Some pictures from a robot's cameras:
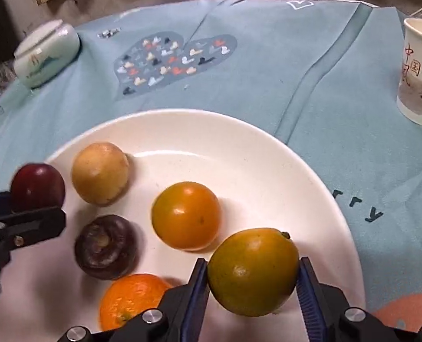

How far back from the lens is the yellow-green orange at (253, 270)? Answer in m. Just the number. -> 0.096
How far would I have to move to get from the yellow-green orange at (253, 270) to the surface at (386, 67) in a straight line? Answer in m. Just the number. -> 0.271
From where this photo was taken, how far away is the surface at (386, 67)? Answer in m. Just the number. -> 0.232
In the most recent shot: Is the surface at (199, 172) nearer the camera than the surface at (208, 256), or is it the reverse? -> surface at (208, 256)
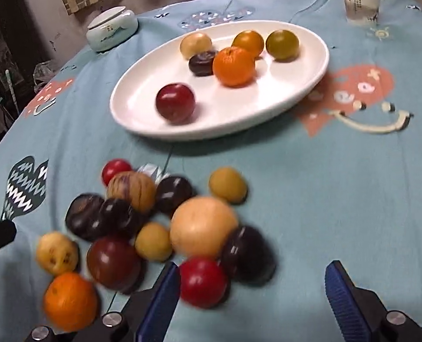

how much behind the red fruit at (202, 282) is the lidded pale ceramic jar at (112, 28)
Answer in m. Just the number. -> 0.411
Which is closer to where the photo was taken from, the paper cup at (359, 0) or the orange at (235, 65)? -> orange
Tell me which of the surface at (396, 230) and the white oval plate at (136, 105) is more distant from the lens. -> white oval plate at (136, 105)
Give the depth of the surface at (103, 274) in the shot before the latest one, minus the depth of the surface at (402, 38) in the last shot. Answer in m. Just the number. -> -0.141
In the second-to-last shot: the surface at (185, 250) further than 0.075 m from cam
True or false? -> True
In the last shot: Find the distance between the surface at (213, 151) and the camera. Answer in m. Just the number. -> 0.236
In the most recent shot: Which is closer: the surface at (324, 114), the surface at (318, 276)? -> surface at (318, 276)
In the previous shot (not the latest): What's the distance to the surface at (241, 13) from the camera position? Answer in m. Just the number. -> 0.349
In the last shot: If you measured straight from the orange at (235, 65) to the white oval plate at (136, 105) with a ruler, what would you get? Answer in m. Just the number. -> 0.128
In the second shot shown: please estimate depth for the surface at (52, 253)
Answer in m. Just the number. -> 0.183
